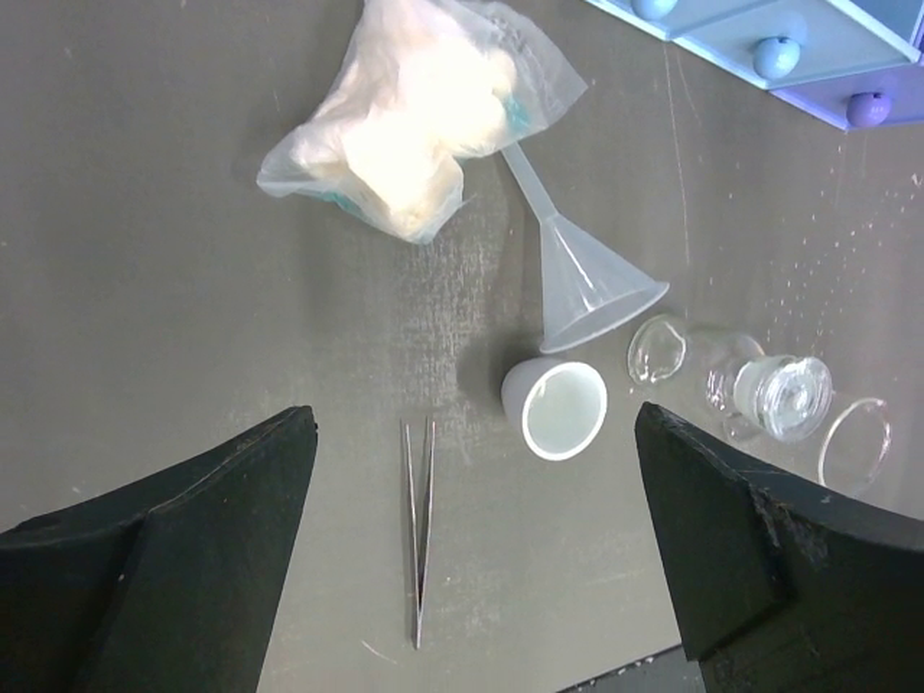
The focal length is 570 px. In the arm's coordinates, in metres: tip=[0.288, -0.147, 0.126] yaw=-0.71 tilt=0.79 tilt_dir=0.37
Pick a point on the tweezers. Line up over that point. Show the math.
Tweezers: pixel (420, 592)
Spot straight below the gripper: (368, 347)
Error right in the picture ~ 0.022 m
Error up in the picture ~ -0.131 m
Picture right, in the arm's axes = (cos(yaw), sin(yaw)) = (cos(-0.71), sin(-0.71)) = (0.758, -0.652)
Picture up, in the arm's axes = (-sin(yaw), cos(yaw)) = (0.652, 0.758)
Move = error right * picture right + error up * picture up = 0.022 * (0.758, -0.652) + (-0.131) * (0.652, 0.758) = (-0.069, -0.114) m
Target = tip + move = (0.288, -0.147) + (-0.069, -0.114) = (0.219, -0.261) m
Distance to move = sqrt((-0.069)**2 + (-0.114)**2) = 0.133 m
Already lined up (within 0.02 m)? 0.133 >= 0.02, so no
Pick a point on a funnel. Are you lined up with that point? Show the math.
Funnel: pixel (585, 280)
Spot straight below the gripper: (368, 347)
Error right in the picture ~ 0.087 m
Error up in the picture ~ 0.028 m
Picture right, in the arm's axes = (cos(yaw), sin(yaw)) = (cos(-0.71), sin(-0.71)) = (0.758, -0.652)
Picture up, in the arm's axes = (-sin(yaw), cos(yaw)) = (0.652, 0.758)
Move = error right * picture right + error up * picture up = 0.087 * (0.758, -0.652) + 0.028 * (0.652, 0.758) = (0.084, -0.035) m
Target = tip + move = (0.288, -0.147) + (0.084, -0.035) = (0.372, -0.182) m
Distance to move = sqrt(0.084**2 + (-0.035)**2) = 0.091 m
Lined up (within 0.02 m)? 0.091 >= 0.02, so no
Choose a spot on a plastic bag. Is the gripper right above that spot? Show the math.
Plastic bag: pixel (412, 116)
Spot straight below the gripper: (368, 347)
Error right in the picture ~ 0.009 m
Error up in the picture ~ 0.089 m
Picture right, in the arm's axes = (cos(yaw), sin(yaw)) = (cos(-0.71), sin(-0.71)) = (0.758, -0.652)
Picture up, in the arm's axes = (-sin(yaw), cos(yaw)) = (0.652, 0.758)
Move = error right * picture right + error up * picture up = 0.009 * (0.758, -0.652) + 0.089 * (0.652, 0.758) = (0.065, 0.062) m
Target = tip + move = (0.288, -0.147) + (0.065, 0.062) = (0.353, -0.085) m
Distance to move = sqrt(0.065**2 + 0.062**2) = 0.090 m
Lined up (within 0.02 m)? 0.090 >= 0.02, so no
